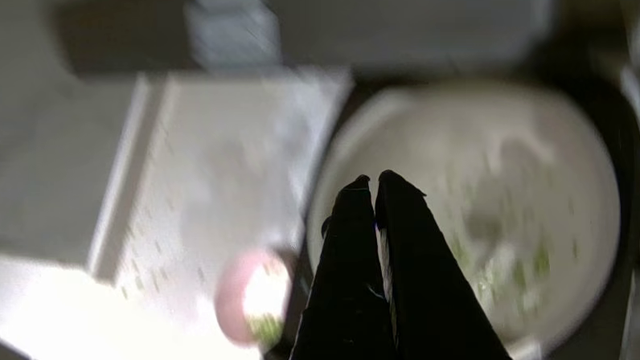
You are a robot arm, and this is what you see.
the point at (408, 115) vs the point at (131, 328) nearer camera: the point at (408, 115)
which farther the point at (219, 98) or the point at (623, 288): the point at (219, 98)
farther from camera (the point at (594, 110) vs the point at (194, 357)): the point at (194, 357)
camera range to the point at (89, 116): 80 cm
